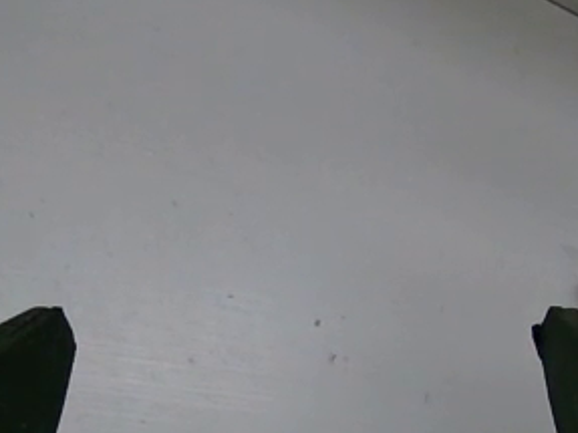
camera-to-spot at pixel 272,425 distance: 50.3 centimetres
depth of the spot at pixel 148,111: 55.2 centimetres
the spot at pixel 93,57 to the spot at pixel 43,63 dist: 3.7 centimetres
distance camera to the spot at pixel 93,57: 54.7 centimetres
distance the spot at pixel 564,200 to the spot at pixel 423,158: 19.0 centimetres
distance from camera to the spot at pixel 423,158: 69.3 centimetres
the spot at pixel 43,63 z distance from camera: 52.3 centimetres
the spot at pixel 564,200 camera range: 78.8 centimetres
